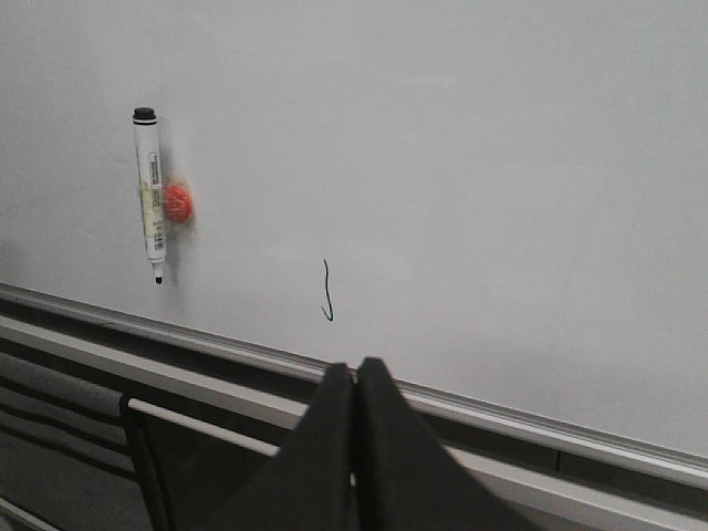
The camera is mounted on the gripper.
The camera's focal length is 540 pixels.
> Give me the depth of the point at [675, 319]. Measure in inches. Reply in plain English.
The point at [675, 319] sits 11.2 in from the camera.
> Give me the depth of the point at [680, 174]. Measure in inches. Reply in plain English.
The point at [680, 174] sits 10.2 in from the camera.
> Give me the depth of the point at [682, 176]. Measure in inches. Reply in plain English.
The point at [682, 176] sits 10.2 in from the camera.
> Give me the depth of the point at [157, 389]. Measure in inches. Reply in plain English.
The point at [157, 389] sits 20.9 in from the camera.
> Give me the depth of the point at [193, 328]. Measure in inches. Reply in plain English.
The point at [193, 328] sits 18.1 in from the camera.
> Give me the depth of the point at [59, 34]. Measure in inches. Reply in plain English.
The point at [59, 34] sits 15.9 in from the camera.
